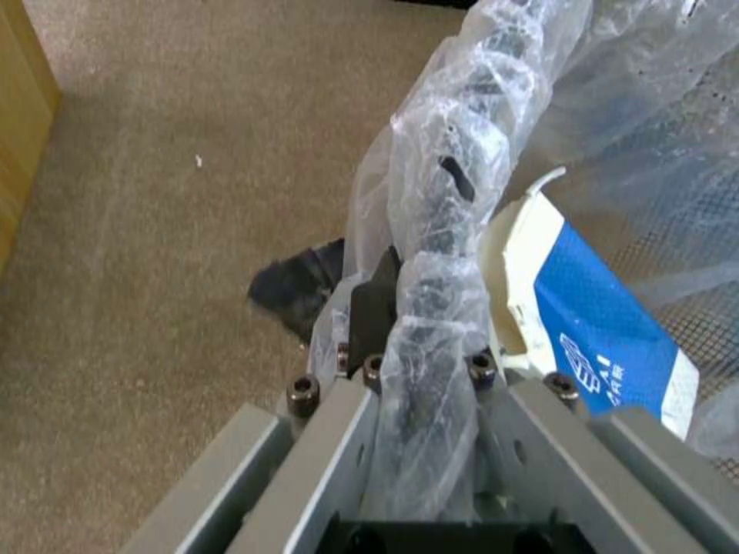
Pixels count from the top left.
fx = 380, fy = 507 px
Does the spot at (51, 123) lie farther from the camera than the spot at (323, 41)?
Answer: nope
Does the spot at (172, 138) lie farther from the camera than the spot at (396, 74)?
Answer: nope
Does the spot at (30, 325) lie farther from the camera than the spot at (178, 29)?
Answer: nope
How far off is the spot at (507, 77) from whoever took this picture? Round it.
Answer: 5 inches
